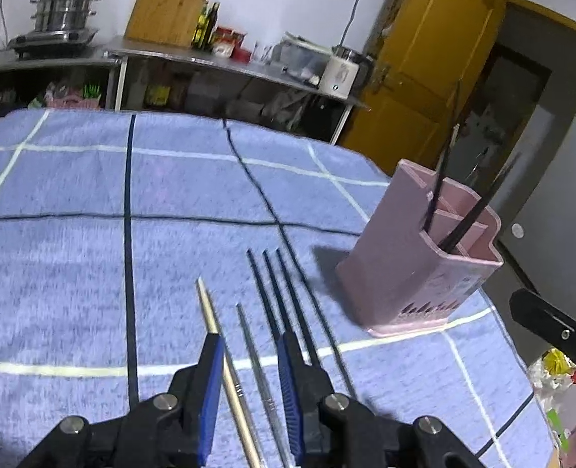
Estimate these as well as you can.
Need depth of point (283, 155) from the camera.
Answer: About 525 millimeters
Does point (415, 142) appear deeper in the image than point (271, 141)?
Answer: Yes
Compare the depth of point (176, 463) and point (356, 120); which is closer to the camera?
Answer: Point (176, 463)
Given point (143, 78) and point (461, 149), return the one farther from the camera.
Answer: Point (461, 149)
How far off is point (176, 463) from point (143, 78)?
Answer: About 1507 millimeters
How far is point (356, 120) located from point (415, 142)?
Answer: About 524 millimeters
